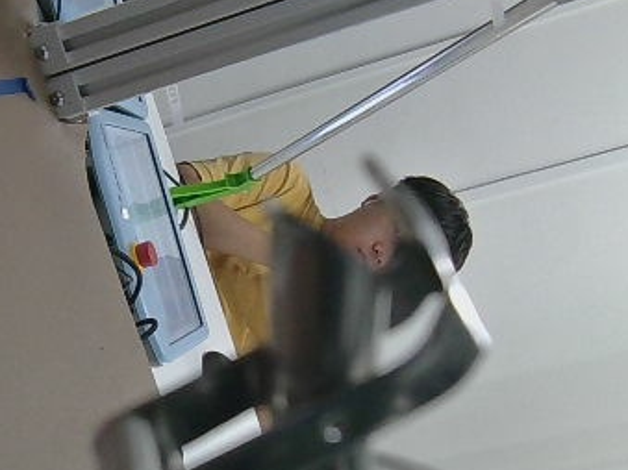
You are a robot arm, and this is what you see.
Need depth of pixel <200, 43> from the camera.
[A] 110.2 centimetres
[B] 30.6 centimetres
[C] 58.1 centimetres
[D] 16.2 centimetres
[C]
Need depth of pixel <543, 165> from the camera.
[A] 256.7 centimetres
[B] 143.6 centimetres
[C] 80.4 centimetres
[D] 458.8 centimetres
[A]
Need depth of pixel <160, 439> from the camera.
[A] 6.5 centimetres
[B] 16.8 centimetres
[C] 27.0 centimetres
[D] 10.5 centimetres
[B]
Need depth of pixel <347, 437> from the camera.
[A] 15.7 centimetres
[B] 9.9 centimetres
[A]
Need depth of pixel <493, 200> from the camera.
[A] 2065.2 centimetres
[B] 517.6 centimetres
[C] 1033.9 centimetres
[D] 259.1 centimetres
[D]
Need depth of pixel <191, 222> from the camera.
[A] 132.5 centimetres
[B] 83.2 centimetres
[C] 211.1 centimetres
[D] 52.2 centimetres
[A]
